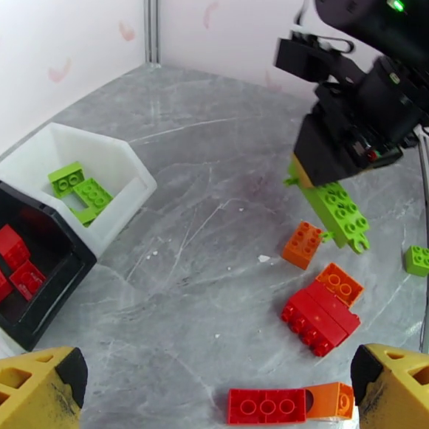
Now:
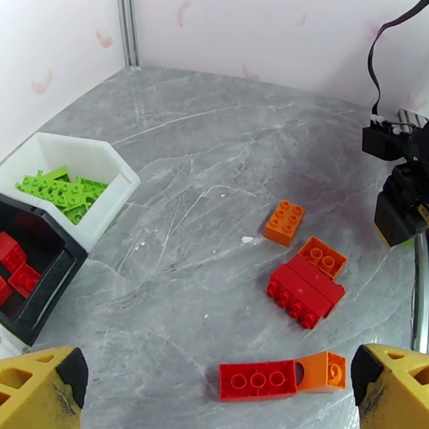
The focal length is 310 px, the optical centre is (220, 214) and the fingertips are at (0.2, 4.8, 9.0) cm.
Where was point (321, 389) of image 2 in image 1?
[330, 418]
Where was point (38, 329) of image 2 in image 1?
[39, 335]
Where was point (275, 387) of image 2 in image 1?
[285, 415]
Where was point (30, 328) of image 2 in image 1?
[30, 334]
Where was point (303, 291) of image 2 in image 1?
[319, 318]
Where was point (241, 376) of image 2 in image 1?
[250, 401]
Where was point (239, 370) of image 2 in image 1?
[249, 396]
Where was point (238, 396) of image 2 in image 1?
[247, 422]
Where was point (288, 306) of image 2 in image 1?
[302, 332]
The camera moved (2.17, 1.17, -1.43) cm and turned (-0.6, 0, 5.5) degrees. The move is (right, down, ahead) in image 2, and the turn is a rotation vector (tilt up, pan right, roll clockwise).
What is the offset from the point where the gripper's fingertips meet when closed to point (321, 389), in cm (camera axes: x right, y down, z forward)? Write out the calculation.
Same point in image 1: (330, 418)
Lens distortion: too large to triangulate
Depth by eye: about 21.9 cm
Right of the camera: about 8.6 cm
Down from the camera: about 14.8 cm
Offset = (right, down, depth) - fingertips = (8.6, 14.8, 21.9) - (0.2, 4.8, 9.0) = (8.4, 10.0, 12.9) cm
Would closing now pinch that exact spot? no
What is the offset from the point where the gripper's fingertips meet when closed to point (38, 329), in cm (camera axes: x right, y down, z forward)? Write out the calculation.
Same point in image 1: (39, 335)
Lens distortion: too large to triangulate
Depth by eye: about 24.2 cm
Right of the camera: about -17.5 cm
Down from the camera: about 11.1 cm
Offset = (right, down, depth) - fingertips = (-17.5, 11.1, 24.2) - (0.2, 4.8, 9.0) = (-17.7, 6.3, 15.2) cm
Would closing now pinch that exact spot? no
